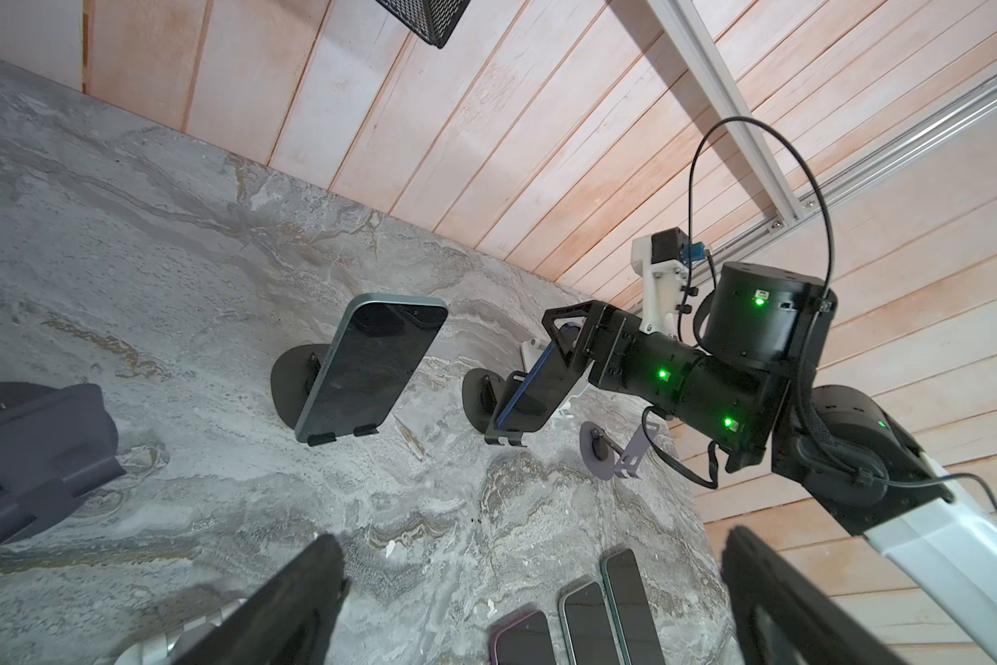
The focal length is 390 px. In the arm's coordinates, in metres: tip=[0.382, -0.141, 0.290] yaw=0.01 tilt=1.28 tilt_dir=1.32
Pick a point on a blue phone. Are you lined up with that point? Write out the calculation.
Blue phone: at (532, 386)
Going straight down, the gripper lands at: (244, 647)
Error right in the picture ≈ 0.163 m
Error up in the picture ≈ 0.209 m
Picture right, in the arm's axes = (cos(yaw), sin(yaw)) = (cos(0.01), sin(0.01)) = (1.000, 0.010)
Picture up, in the arm's axes = (-sin(yaw), cos(yaw)) = (-0.010, 1.000)
Move = error right · picture right + error up · picture up = 0.163 · (1.000, 0.010) + 0.209 · (-0.010, 1.000) = (0.161, 0.211) m
New position = tip + move = (0.382, -0.141) + (0.161, 0.211) = (0.543, 0.070) m
Length of the move = √(0.161² + 0.211²) = 0.265 m
Lined up (within 0.02 m)? 0.265 ≥ 0.02, so no
